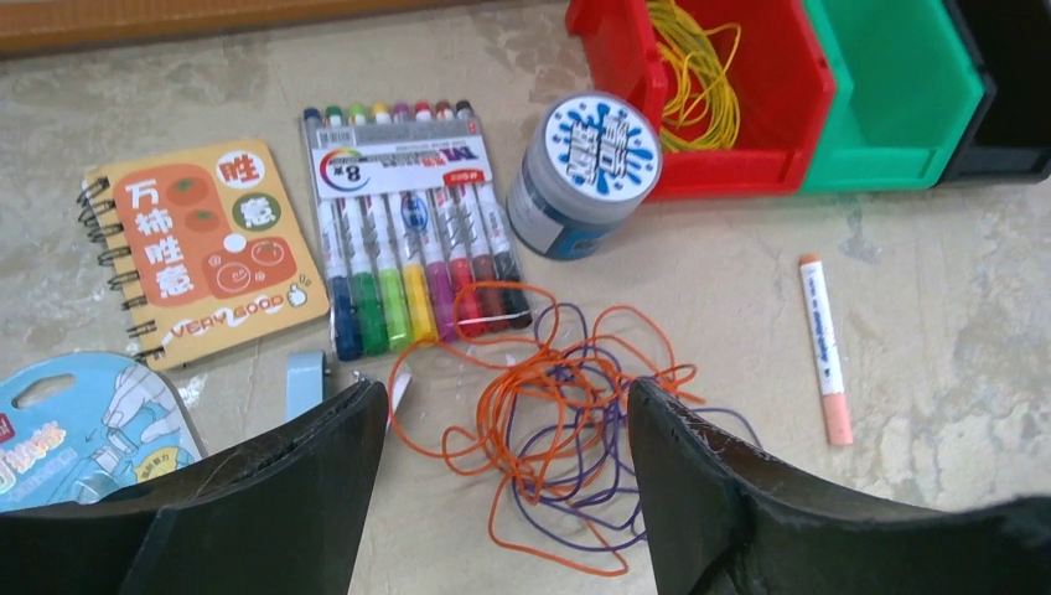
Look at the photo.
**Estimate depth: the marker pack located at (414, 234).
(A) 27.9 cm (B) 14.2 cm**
(A)

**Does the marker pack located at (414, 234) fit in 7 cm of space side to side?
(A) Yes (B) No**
(B)

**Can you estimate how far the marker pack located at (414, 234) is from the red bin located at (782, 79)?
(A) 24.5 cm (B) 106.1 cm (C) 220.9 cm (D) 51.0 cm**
(A)

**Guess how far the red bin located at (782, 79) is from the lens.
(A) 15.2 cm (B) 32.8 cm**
(B)

